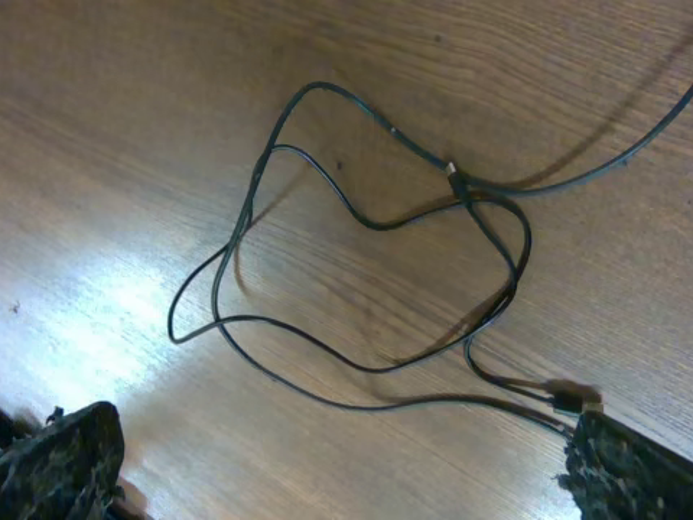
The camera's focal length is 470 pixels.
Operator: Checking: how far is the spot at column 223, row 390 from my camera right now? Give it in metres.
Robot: 0.408 m
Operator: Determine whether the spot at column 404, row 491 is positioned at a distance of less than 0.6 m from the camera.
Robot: yes
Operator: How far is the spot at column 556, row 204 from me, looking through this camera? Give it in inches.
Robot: 11.3 in
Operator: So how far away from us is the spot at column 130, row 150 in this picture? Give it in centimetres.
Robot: 41.2 cm
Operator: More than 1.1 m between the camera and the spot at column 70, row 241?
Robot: no
